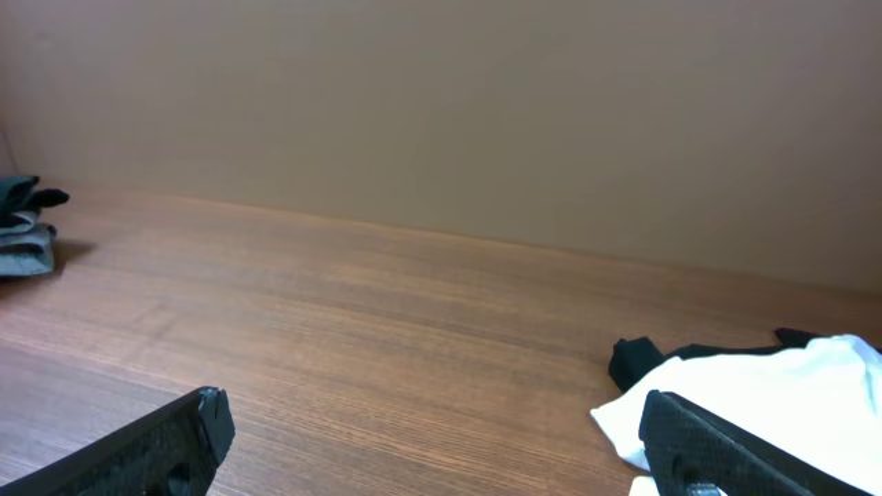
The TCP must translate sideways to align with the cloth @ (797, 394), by 281 mm to the right.
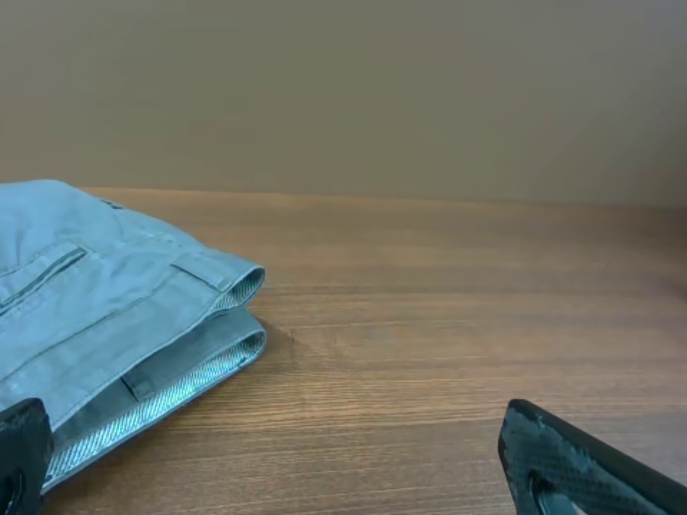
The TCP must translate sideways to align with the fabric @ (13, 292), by 166 mm to the left.
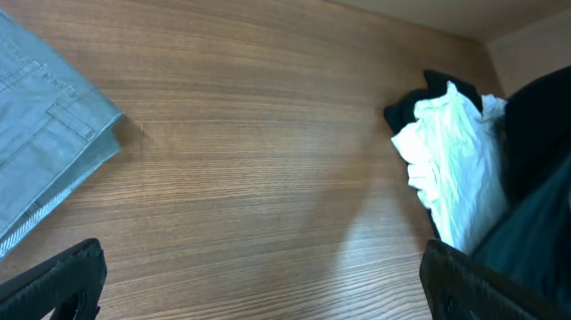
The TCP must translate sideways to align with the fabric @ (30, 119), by 214 mm to the left.
